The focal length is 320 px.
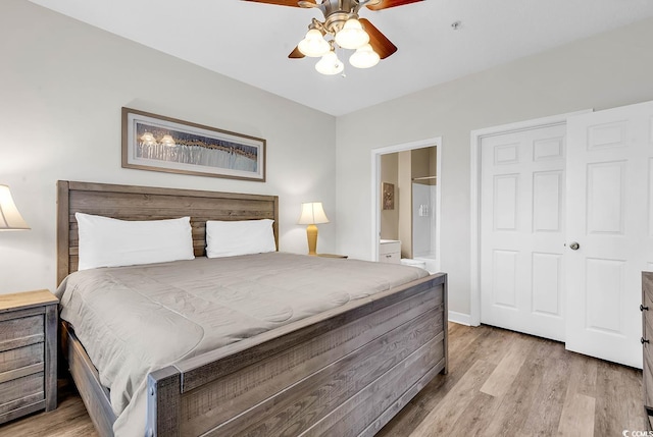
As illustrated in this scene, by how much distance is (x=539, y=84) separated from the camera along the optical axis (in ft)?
9.55

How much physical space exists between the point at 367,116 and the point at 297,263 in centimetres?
261

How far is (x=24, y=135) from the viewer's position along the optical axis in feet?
7.47

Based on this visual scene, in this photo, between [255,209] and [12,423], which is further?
[255,209]

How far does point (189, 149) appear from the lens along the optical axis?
3.14 metres

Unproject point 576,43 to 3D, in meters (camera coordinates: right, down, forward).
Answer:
(2.14, -1.50, 2.72)

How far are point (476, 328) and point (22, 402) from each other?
11.5 feet

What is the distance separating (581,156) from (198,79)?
350 centimetres

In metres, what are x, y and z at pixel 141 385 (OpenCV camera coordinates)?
(-0.53, 0.48, 0.91)

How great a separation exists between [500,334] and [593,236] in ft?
3.92

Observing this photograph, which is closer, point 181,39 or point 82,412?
point 82,412

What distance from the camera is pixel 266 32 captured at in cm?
263

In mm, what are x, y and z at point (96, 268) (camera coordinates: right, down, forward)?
(-1571, 341, 2176)

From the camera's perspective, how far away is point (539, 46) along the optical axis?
2801 mm

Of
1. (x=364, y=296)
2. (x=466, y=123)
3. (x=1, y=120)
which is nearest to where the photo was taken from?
(x=364, y=296)

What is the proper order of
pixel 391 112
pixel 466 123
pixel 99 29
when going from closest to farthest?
pixel 99 29, pixel 466 123, pixel 391 112

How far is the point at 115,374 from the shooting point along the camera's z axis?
107 cm

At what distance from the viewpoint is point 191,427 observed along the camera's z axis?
2.85ft

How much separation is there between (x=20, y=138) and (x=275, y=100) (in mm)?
2428

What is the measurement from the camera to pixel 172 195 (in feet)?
9.73

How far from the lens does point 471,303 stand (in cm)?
332

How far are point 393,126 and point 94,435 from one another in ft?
12.7
